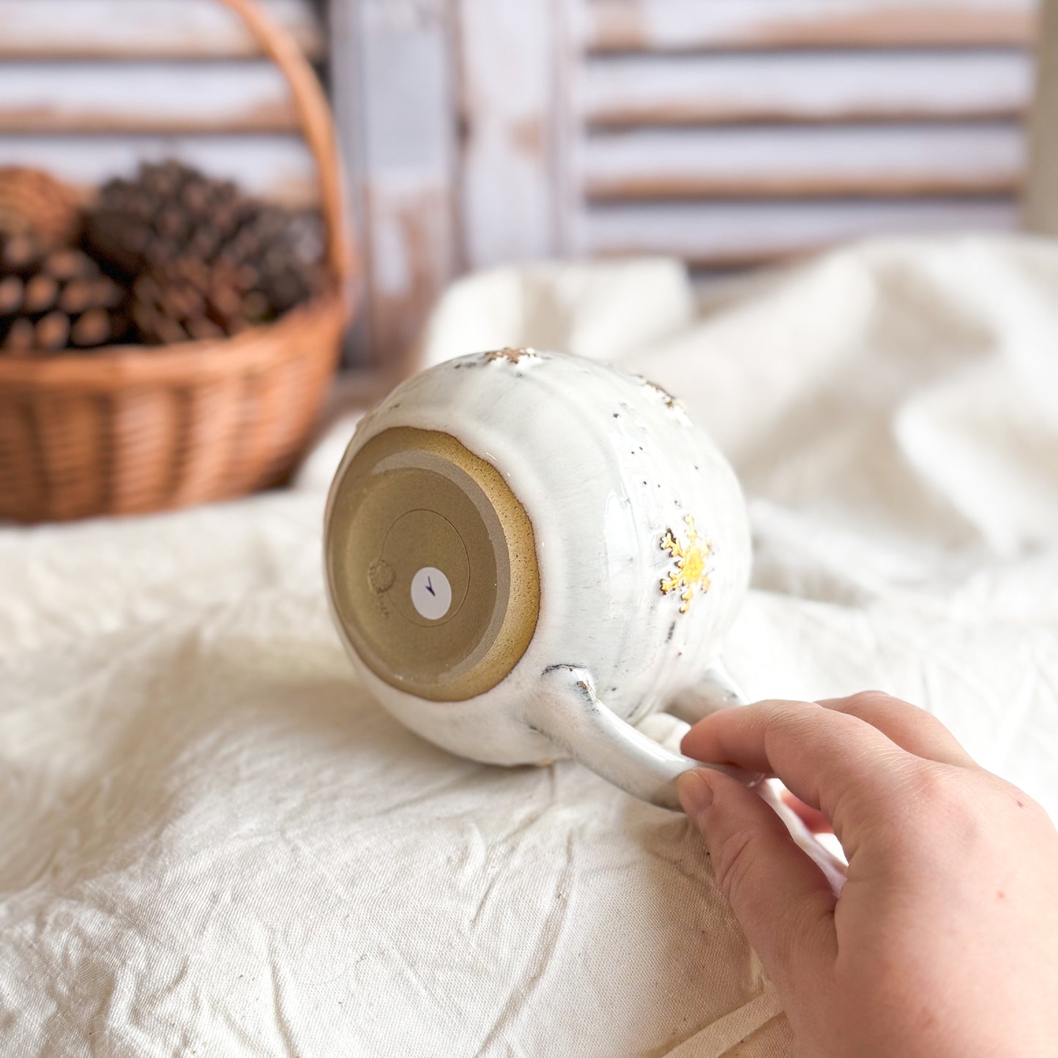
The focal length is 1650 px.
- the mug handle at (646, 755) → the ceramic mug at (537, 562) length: 5 centimeters
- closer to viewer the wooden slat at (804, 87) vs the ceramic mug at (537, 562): The ceramic mug
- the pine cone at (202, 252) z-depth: 62 centimeters
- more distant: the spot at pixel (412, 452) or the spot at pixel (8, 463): The spot at pixel (8, 463)
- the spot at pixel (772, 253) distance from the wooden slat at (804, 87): 8 centimeters
